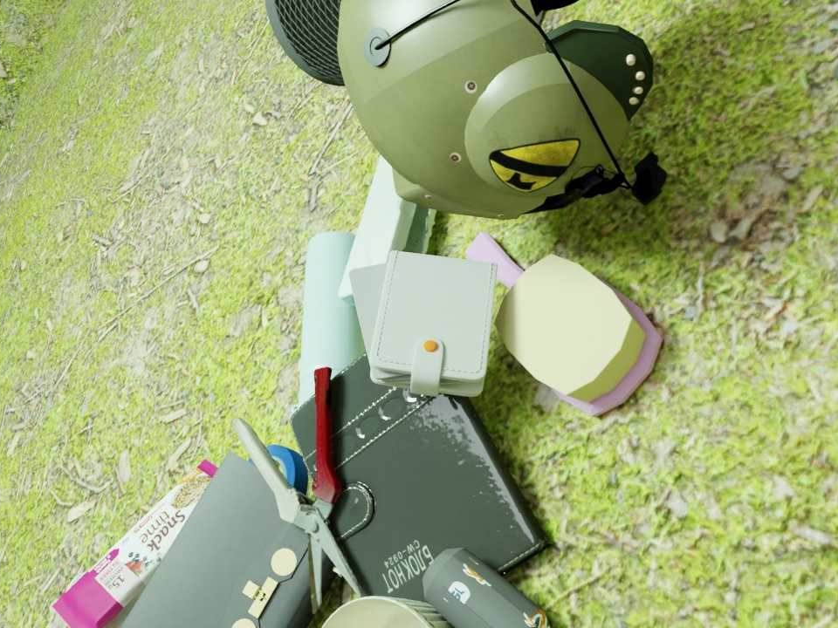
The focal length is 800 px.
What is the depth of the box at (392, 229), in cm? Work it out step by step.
Opposite edges: (386, 160), (343, 299)
Actual span across the line of sight ~ 14.2 cm
Span in the image = sqrt((386 - 343)**2 + (299 - 160)**2) = 145 px
Depth = focal length * actual span / span in the image = 800 * 14.2 / 145 = 78.3 cm
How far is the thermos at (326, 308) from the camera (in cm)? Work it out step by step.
Opposite edges: (320, 233), (310, 398)
Actual span across the line of sight ~ 16.1 cm
Span in the image = sqrt((320 - 310)**2 + (398 - 233)**2) = 165 px
Depth = focal length * actual span / span in the image = 800 * 16.1 / 165 = 78.1 cm
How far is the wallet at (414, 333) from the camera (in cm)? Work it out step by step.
Opposite edges: (422, 253), (423, 395)
Actual span across the line of sight ~ 10.9 cm
Span in the image = sqrt((423 - 422)**2 + (395 - 253)**2) = 142 px
Depth = focal length * actual span / span in the image = 800 * 10.9 / 142 = 61.4 cm
